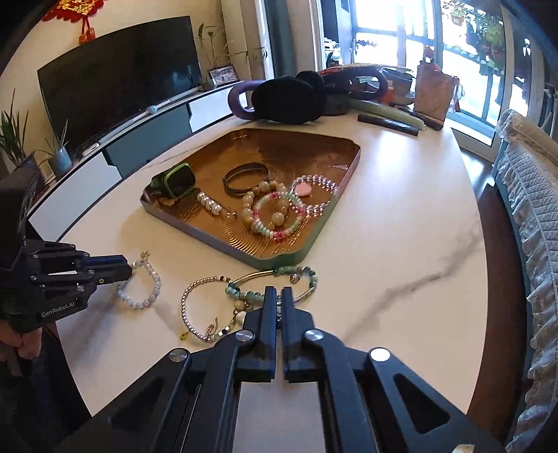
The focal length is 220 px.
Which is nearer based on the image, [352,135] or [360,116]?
[352,135]

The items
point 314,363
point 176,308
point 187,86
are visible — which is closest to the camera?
point 314,363

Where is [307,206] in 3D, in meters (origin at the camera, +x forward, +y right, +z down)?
(0.221, 0.031, -0.032)

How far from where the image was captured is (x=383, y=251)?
181mm

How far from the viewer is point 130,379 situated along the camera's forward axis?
0.115 meters

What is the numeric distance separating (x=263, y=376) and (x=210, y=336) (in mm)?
94

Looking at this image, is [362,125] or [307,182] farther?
[362,125]

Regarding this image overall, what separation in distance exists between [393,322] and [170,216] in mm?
243

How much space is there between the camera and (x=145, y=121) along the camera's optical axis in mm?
929

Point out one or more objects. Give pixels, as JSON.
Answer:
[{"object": "white bracelet", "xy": [143, 291]}]

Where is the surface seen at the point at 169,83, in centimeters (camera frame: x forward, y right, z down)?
(103.3, -72.8, -103.5)

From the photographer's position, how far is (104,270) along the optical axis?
0.152 metres

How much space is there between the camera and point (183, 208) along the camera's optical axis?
25.3cm

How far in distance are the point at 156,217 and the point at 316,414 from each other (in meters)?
0.272

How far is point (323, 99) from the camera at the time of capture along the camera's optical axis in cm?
36.2

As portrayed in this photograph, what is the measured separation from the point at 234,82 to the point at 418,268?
1792mm

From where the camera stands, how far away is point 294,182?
0.254 metres

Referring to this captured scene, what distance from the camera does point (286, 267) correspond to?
0.177m
